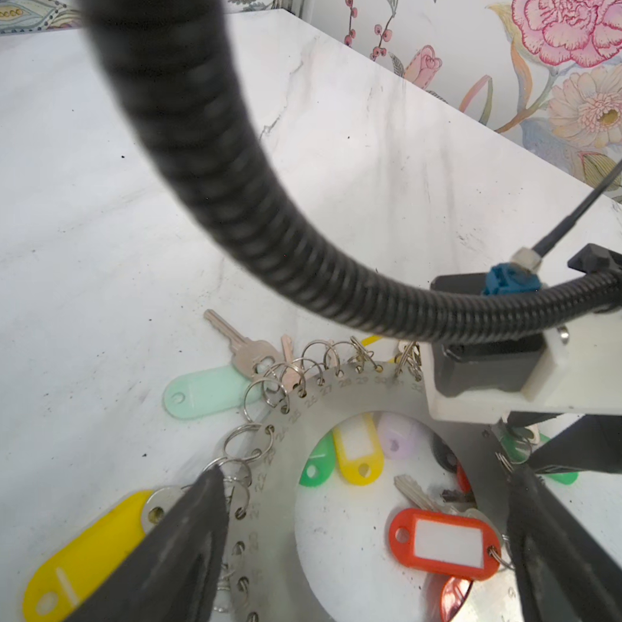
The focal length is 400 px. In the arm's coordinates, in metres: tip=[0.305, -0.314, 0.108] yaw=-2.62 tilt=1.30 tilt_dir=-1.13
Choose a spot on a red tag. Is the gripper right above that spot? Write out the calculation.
Red tag: at (442, 543)
Going straight down, the gripper lands at: (292, 591)
Offset right in the picture ≈ 0.064 m
Offset up in the picture ≈ 0.016 m
Picture right, in the arm's axes = (cos(yaw), sin(yaw)) = (cos(-2.62), sin(-2.62)) = (-0.867, -0.498)
Picture up, in the arm's axes = (-sin(yaw), cos(yaw)) = (0.498, -0.867)
Move = offset right × picture right + offset up × picture up = 0.064 × (-0.867, -0.498) + 0.016 × (0.498, -0.867) = (-0.048, -0.046) m
Goal = tip + move = (0.305, -0.314) + (-0.048, -0.046) = (0.257, -0.360) m
Length of the move = √((-0.048)² + (-0.046)²) = 0.066 m
Lined up (within 0.02 m)? 0.066 ≥ 0.02, so no
